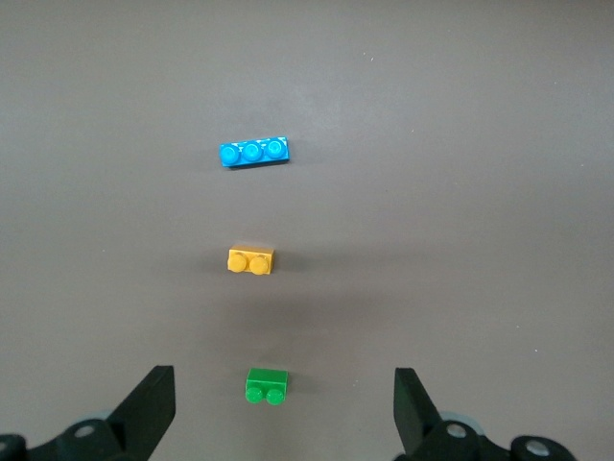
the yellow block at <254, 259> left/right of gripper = left
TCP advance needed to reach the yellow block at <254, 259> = 371 millimetres
